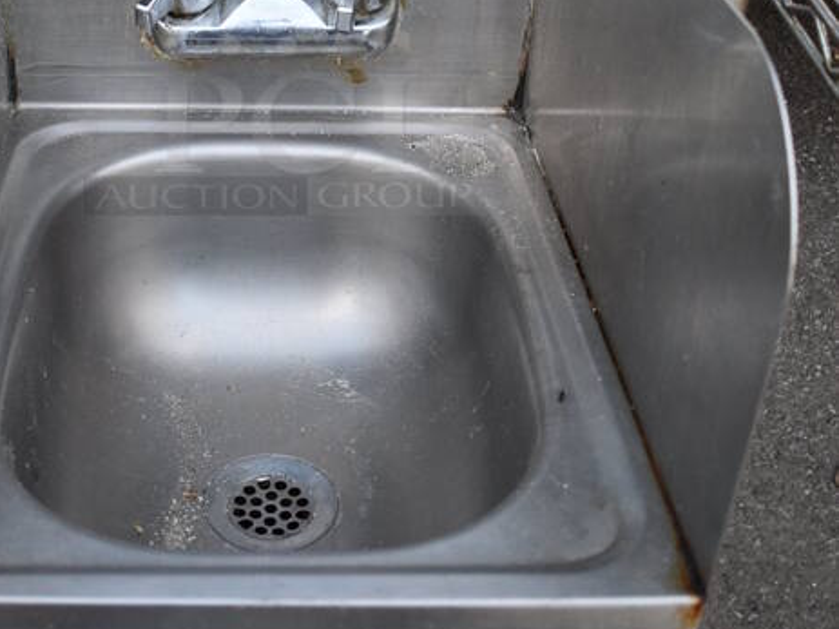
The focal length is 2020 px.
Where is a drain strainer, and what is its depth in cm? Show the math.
Position in the image: (272, 503)
Edges: (211, 503), (337, 503)
Size in pixels = 337 - 211 = 126 px
Real size ≈ 7.0 cm
Distance from the camera = focal length × real size / size in pixels = 2020 × 7.0 / 126 = 112.2 cm
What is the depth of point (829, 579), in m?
1.312
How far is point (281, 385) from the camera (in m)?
1.180
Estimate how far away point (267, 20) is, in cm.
112.4
